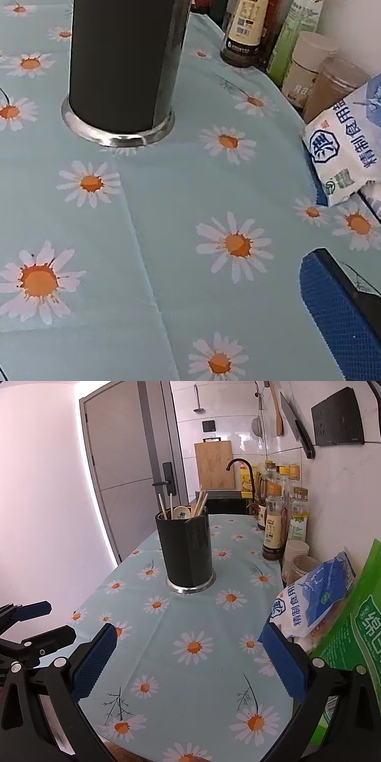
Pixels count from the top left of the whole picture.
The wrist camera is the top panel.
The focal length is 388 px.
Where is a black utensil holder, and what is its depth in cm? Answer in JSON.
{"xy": [128, 54], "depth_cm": 32.1}
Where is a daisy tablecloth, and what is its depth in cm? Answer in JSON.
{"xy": [146, 261], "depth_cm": 27.8}
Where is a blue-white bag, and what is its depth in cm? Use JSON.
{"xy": [378, 129], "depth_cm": 34.3}
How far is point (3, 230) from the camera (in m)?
0.278
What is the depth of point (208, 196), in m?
0.336
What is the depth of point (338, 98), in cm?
39.2
